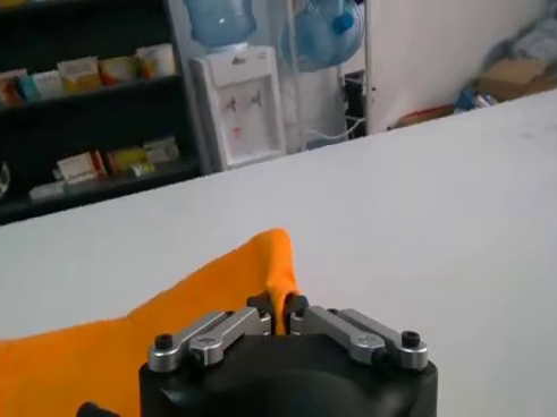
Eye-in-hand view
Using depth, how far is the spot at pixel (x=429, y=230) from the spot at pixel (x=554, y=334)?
0.15 m.
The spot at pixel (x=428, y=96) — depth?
2.24 m.
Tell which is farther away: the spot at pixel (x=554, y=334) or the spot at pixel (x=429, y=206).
The spot at pixel (x=429, y=206).
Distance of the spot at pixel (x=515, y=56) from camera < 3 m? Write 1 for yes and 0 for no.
1
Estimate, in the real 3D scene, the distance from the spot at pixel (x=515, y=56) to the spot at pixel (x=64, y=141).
2.47 m.
